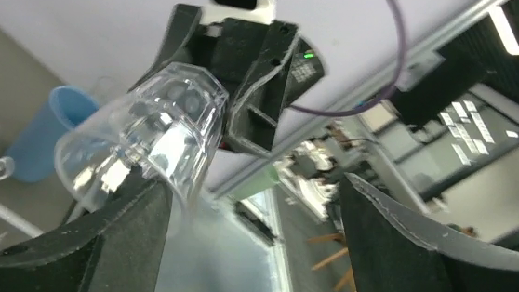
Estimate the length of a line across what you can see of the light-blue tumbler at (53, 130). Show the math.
Physical size ≈ 14.7 cm
Opposite edges: (17, 179), (82, 91)
Size in pixels = √((82 - 17)² + (179 - 91)²) = 109 px
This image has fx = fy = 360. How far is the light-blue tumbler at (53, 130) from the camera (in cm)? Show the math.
Depth = focal length × physical size / size in pixels = 360 × 14.7 / 109 = 48.6 cm
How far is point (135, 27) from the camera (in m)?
0.726
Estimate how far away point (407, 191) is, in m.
0.928
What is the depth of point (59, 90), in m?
0.470
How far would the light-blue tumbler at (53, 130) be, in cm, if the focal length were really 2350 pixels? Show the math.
Depth = focal length × physical size / size in pixels = 2350 × 14.7 / 109 = 316.9 cm
